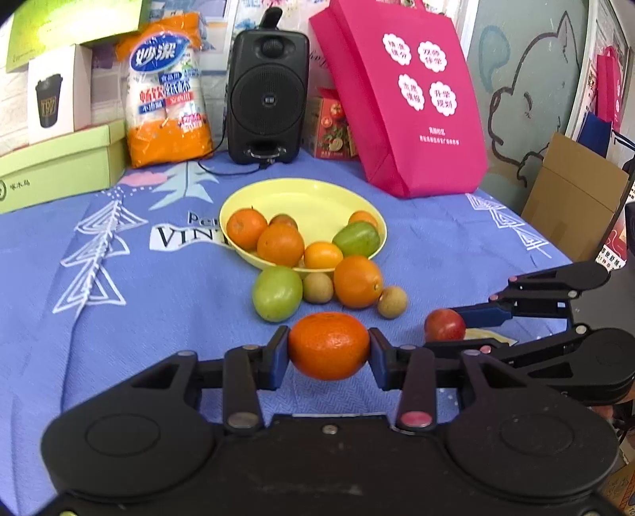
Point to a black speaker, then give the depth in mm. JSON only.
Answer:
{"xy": [267, 91], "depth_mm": 392}

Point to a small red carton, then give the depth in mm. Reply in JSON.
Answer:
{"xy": [331, 127], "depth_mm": 480}

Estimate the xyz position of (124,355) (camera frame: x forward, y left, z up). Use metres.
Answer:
(0.159, 0.138, -0.063)

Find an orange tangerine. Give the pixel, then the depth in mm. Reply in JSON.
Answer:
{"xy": [328, 344], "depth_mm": 126}

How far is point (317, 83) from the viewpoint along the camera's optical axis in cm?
51.9

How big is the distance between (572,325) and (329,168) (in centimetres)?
41.5

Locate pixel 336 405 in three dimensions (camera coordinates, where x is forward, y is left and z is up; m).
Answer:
(0.166, -0.005, -0.087)

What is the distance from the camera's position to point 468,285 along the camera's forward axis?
289 millimetres

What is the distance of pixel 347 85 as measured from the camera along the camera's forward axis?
0.424 meters

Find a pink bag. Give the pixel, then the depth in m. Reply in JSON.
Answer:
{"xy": [401, 95], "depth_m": 0.425}

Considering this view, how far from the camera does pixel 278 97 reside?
0.403 metres

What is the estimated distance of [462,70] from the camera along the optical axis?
0.485m

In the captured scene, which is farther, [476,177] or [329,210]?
[476,177]

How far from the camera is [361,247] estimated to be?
0.280 m

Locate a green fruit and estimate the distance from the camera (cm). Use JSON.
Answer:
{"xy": [356, 238], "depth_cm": 27.9}

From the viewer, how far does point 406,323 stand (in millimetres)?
235

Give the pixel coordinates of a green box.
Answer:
[60, 163]

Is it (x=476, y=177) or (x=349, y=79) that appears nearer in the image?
(x=349, y=79)

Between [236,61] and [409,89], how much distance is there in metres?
0.291

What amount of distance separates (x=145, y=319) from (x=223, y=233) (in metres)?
0.117

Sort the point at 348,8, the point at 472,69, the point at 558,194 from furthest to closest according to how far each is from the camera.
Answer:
the point at 558,194 → the point at 472,69 → the point at 348,8

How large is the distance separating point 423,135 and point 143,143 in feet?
1.502

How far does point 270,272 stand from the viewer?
0.222m
